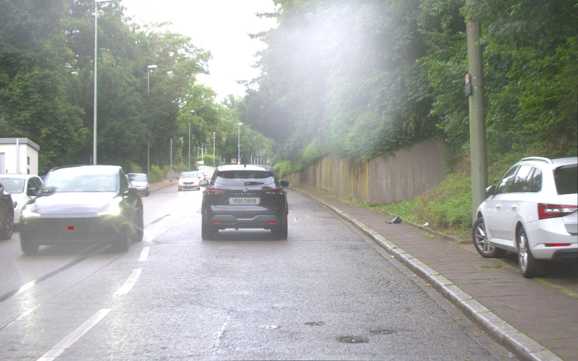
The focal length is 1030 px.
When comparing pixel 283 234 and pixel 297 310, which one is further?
pixel 283 234

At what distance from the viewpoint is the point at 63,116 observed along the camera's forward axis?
5612 centimetres

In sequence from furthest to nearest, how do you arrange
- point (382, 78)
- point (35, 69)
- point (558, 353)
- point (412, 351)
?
1. point (35, 69)
2. point (382, 78)
3. point (412, 351)
4. point (558, 353)

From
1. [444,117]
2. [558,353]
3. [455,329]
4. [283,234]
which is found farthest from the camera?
[444,117]

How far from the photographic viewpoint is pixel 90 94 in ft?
215

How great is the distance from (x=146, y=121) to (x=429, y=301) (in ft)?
193

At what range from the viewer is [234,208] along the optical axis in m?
20.8

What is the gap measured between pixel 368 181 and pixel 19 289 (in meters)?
29.6

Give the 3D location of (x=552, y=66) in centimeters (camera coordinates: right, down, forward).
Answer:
(514, -213, 1999)

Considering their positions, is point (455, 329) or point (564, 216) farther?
point (564, 216)

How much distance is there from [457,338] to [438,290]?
3.56 m

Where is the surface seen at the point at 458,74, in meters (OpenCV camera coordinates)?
(4.55, -2.70, 27.30)

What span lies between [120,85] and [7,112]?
1349 centimetres

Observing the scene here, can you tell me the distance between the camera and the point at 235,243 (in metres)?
20.8

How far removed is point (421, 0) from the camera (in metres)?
34.6

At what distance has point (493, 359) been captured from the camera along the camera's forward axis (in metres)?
8.45

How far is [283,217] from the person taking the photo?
68.2ft

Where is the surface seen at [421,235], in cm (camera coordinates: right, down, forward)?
(285, 124, 2192)

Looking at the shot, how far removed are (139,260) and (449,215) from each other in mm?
7376

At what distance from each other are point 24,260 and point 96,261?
5.23 feet

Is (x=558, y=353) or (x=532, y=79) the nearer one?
(x=558, y=353)

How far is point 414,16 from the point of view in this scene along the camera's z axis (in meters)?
33.6

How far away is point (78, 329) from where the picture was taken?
32.6 ft
